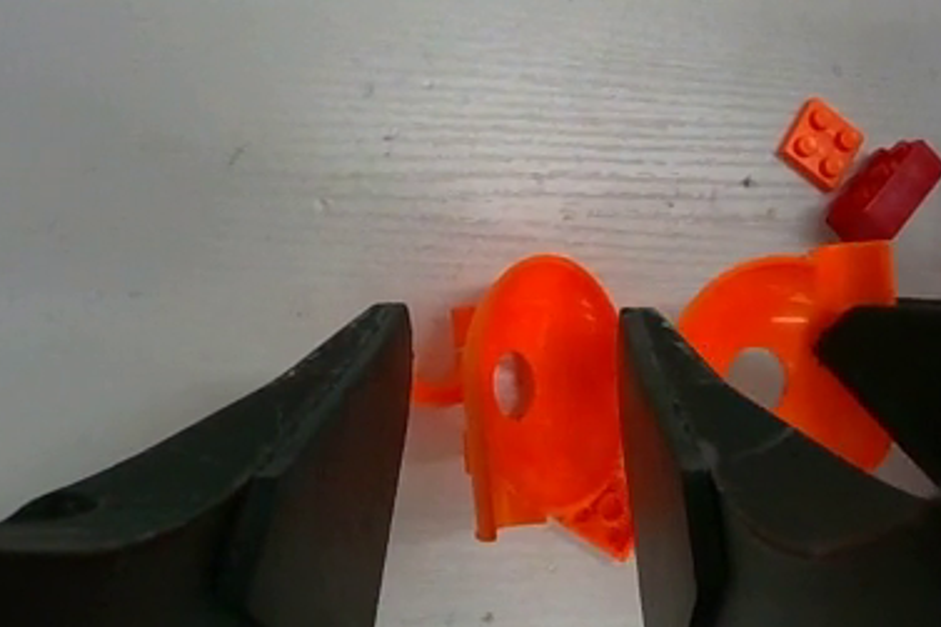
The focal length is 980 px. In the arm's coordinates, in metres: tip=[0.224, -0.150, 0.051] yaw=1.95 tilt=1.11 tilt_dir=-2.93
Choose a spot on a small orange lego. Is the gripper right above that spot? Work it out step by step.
Small orange lego: at (822, 143)
Going straight down, the gripper lands at: (494, 337)
Error right in the image: about 0.084 m
Error up in the image: about 0.047 m
Image right, in the arm's axes = (cos(yaw), sin(yaw)) = (cos(1.95), sin(1.95)) = (-0.370, 0.929)
Image up, in the arm's axes = (-sin(yaw), cos(yaw)) = (-0.929, -0.370)
Move = error right * image right + error up * image up = 0.084 * (-0.370, 0.929) + 0.047 * (-0.929, -0.370) = (-0.075, 0.061) m
Goal = tip + move = (0.224, -0.150) + (-0.075, 0.061) = (0.149, -0.089) m
Distance to move = sqrt((-0.075)^2 + 0.061^2) = 0.097 m
Lined up (within 0.02 m)? 0.097 >= 0.02, so no
